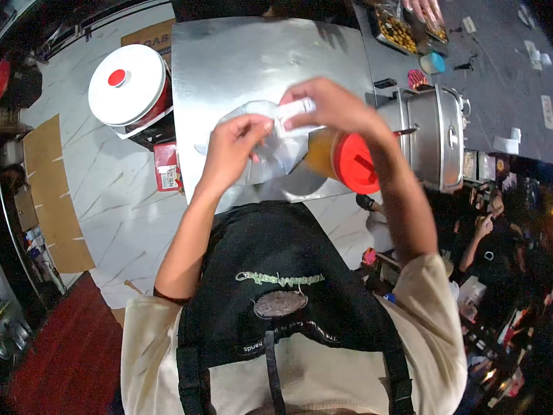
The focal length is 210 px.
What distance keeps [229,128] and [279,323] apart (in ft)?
0.876

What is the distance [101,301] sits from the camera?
117.9cm

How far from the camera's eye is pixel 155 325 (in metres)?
0.236

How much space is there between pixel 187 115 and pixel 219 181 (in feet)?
1.169

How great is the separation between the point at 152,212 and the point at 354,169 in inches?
51.99

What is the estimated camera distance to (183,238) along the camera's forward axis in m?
0.302

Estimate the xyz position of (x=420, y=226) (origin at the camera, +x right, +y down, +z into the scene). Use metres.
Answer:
(0.220, 0.030, 0.269)

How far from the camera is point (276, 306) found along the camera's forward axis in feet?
0.672

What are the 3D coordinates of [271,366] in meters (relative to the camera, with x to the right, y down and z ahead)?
(-0.002, 0.125, 0.134)

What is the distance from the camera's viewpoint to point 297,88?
27.2 centimetres

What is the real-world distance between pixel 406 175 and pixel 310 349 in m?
0.248

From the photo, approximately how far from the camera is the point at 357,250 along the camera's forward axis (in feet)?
6.205

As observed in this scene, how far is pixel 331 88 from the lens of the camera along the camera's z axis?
0.816 ft

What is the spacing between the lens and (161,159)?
975mm

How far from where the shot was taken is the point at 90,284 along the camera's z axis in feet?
3.787

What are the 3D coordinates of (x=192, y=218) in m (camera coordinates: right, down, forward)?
(-0.124, 0.017, 0.299)

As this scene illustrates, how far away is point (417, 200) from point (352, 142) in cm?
19.8
